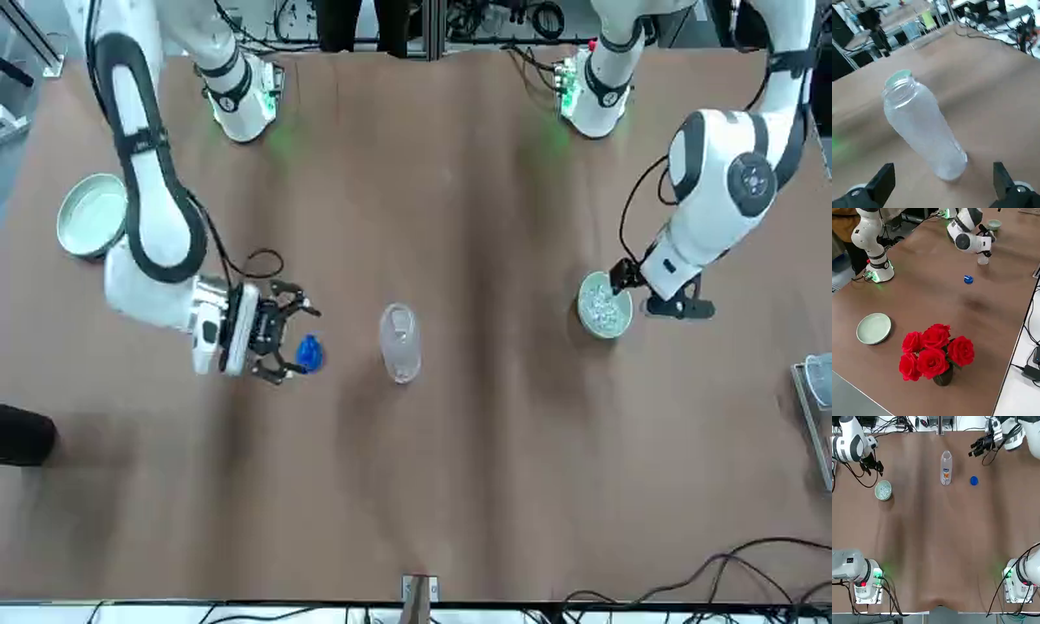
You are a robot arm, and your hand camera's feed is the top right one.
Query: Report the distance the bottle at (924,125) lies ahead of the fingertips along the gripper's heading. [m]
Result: 0.12 m
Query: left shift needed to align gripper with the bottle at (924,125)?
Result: yes
